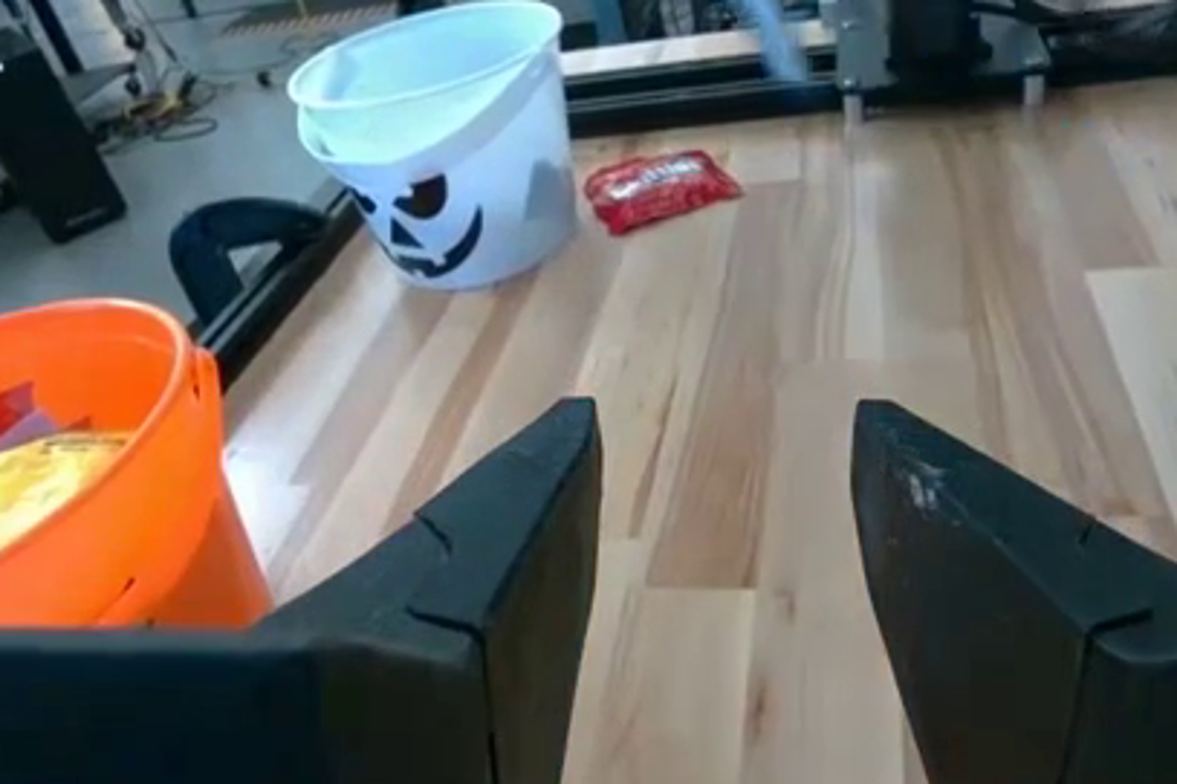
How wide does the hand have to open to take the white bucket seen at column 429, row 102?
about 11.8 centimeters
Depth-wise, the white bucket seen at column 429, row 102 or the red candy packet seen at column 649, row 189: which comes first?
the white bucket
